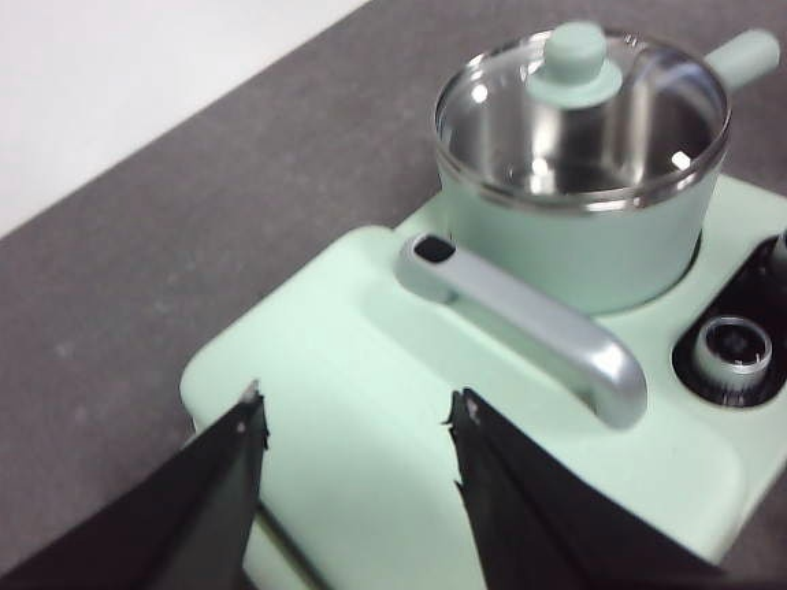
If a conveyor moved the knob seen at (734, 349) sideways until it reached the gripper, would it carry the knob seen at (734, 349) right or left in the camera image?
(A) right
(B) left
B
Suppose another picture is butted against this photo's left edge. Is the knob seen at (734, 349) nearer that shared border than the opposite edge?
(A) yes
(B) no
B
